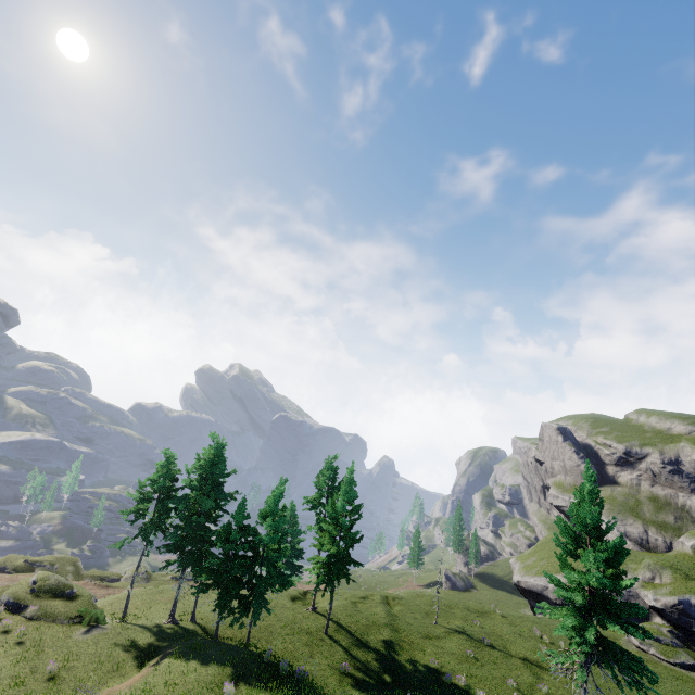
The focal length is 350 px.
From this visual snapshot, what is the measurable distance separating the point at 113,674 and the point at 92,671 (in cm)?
130

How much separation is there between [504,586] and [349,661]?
5748 cm

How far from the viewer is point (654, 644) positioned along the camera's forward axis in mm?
34094

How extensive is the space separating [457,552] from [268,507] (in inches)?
2682

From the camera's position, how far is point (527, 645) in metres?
31.7

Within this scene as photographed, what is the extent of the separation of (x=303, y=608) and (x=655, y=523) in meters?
54.7

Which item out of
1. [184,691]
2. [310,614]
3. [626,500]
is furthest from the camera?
[626,500]

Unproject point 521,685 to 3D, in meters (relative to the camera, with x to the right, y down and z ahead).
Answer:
(13.14, 25.51, 26.20)

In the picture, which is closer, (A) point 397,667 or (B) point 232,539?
(B) point 232,539

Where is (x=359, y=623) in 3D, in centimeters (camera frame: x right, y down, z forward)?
(111, 2460, 3094)

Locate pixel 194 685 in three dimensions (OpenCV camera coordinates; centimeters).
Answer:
(-766, 1699, 1745)

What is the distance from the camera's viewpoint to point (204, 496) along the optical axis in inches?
1070

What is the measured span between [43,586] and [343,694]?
2264 centimetres

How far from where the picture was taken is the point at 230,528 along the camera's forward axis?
81.9 feet

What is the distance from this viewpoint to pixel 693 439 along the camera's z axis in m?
58.9

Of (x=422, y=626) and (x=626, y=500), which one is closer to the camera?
(x=422, y=626)

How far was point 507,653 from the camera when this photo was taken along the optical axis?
30.3 metres

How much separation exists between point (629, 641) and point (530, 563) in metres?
15.3

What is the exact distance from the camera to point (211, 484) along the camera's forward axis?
28453 millimetres

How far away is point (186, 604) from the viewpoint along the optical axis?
3105cm

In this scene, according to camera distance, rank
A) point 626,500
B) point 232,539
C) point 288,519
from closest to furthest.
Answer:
point 232,539, point 288,519, point 626,500

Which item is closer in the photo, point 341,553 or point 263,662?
point 263,662

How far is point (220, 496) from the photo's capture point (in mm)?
27688
